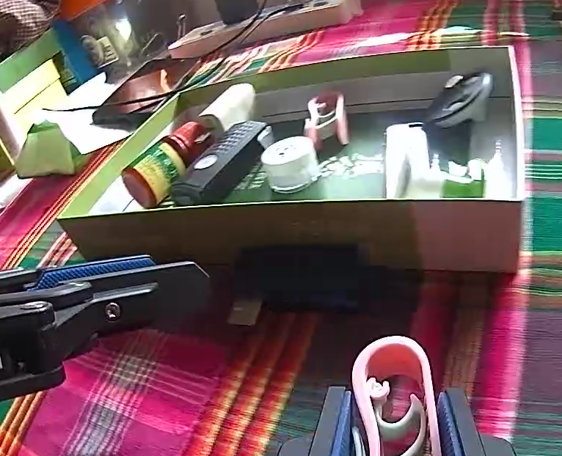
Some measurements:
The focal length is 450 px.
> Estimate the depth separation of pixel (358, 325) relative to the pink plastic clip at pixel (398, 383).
4.3 centimeters
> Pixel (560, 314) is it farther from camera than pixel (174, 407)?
No
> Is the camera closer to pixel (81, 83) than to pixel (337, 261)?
No
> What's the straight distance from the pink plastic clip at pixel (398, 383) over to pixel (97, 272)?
12.3 centimeters
